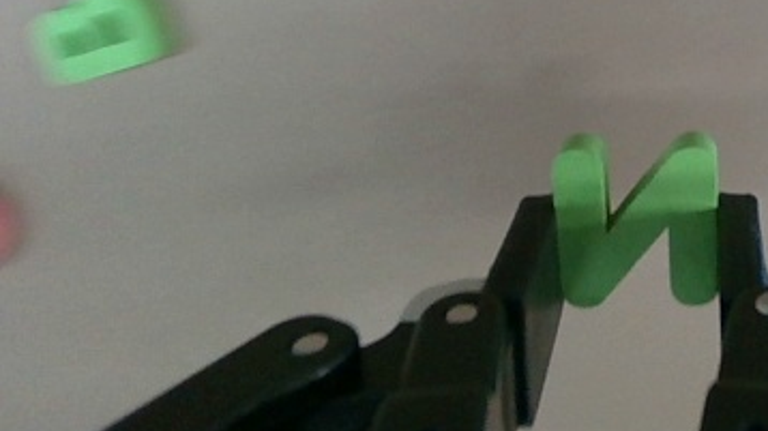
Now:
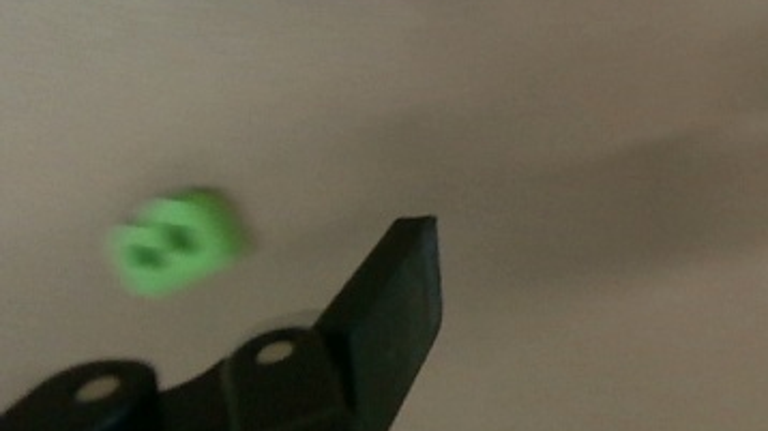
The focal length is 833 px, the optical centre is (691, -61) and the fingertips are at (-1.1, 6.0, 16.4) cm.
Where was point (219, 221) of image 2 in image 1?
[153, 14]
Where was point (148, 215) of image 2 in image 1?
[80, 3]
